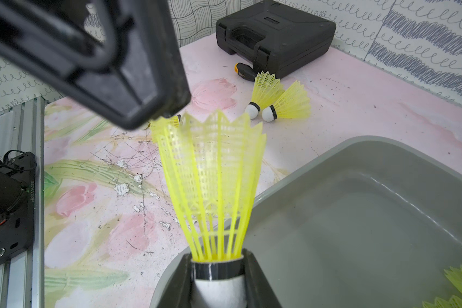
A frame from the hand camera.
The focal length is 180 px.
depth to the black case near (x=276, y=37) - 39.7 cm
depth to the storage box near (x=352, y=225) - 23.6 cm
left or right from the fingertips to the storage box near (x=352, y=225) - right
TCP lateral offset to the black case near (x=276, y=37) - 12.9 cm to the right
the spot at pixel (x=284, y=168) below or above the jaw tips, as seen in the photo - above
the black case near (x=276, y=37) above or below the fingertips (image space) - above
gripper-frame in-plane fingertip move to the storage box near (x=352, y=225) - 17.6 cm to the right / 8.9 cm down
